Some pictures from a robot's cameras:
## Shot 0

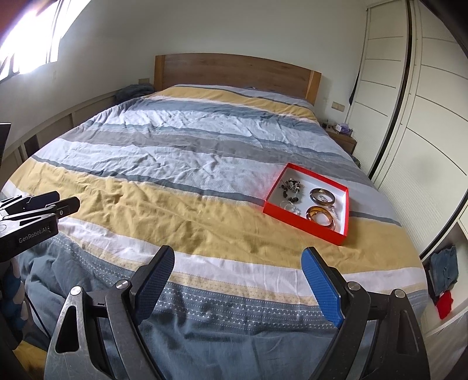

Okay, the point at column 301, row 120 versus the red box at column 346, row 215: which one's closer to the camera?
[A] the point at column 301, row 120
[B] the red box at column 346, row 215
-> B
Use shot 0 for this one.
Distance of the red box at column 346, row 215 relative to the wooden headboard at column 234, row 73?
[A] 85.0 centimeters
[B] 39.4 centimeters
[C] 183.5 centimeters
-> C
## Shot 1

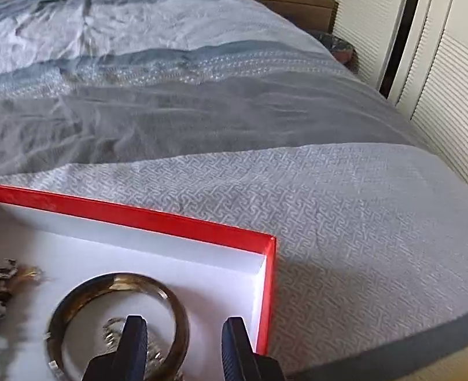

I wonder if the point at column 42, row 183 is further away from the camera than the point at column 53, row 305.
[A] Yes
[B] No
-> A
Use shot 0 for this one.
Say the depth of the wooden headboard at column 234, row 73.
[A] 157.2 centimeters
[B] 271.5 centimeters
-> A
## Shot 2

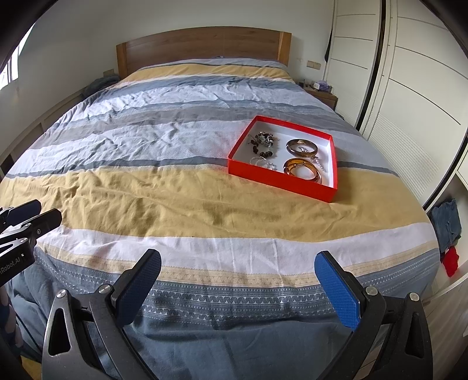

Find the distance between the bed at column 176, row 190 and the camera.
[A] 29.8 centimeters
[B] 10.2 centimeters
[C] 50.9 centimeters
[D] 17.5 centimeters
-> A
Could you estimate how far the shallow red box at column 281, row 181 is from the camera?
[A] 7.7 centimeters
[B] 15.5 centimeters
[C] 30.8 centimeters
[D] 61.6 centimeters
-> C
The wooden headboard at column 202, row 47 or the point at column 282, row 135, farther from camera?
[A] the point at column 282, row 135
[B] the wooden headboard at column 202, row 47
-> B
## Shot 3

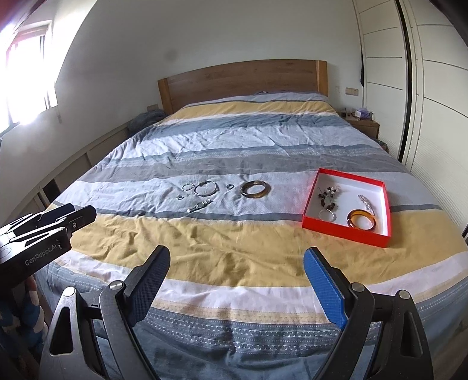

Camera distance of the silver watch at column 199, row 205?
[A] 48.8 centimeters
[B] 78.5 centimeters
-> A
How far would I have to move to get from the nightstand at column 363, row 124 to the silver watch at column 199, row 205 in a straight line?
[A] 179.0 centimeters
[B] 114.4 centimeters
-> A
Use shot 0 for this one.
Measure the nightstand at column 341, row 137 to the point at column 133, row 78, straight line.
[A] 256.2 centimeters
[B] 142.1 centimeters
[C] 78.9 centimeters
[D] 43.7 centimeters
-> A
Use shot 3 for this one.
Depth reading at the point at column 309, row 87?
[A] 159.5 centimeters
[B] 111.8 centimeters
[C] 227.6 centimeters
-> A
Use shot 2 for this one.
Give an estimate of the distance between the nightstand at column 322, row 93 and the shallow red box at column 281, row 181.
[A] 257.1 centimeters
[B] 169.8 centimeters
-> B
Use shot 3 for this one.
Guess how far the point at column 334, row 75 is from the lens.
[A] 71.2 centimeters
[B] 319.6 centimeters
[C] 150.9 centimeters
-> C
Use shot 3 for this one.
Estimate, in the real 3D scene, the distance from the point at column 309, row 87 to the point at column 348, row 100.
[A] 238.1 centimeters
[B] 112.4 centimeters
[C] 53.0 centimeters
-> C
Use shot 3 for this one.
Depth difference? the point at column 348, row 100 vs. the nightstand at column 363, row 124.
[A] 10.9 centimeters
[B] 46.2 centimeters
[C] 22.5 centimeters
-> C
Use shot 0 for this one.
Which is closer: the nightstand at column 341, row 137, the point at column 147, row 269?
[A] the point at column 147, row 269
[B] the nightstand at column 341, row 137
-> A
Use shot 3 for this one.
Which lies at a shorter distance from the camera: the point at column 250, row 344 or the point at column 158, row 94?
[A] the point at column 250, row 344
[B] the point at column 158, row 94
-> A
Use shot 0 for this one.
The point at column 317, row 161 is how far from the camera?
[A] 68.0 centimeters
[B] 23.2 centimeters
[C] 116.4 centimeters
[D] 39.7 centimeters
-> A
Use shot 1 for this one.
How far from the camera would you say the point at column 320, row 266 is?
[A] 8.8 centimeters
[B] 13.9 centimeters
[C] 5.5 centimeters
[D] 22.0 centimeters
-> D
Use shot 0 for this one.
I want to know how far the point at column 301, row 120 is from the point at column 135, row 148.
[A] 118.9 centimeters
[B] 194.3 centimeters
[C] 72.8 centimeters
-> A
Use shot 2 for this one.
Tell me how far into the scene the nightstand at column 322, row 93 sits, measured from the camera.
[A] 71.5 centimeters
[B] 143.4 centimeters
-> B
